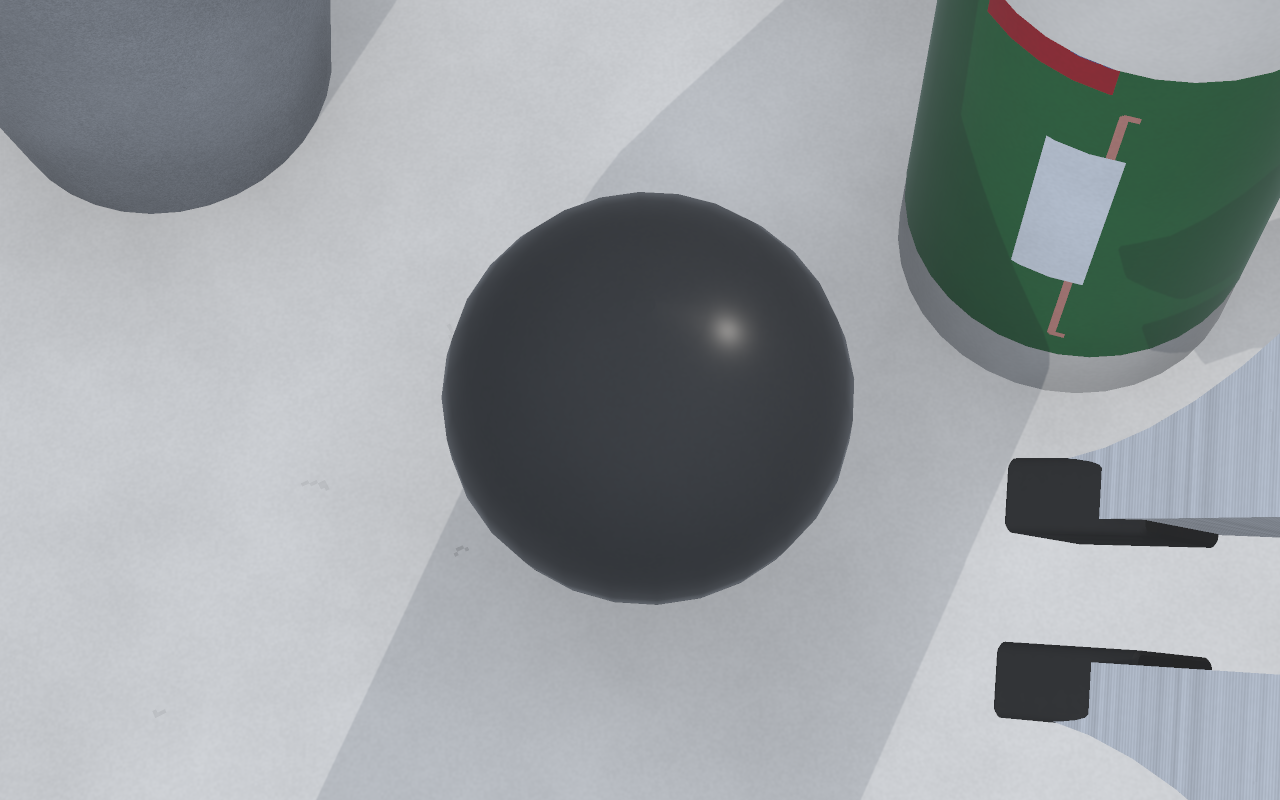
Question: What's the depth to the ball at (648, 398), in m?
Answer: 0.314 m

Question: What's the depth to pixel (1077, 710), in m?
Answer: 0.248 m

Question: What's the depth to pixel (905, 144), in m?
Answer: 0.405 m

Question: What's the depth to pixel (1208, 266), in m?
Answer: 0.346 m

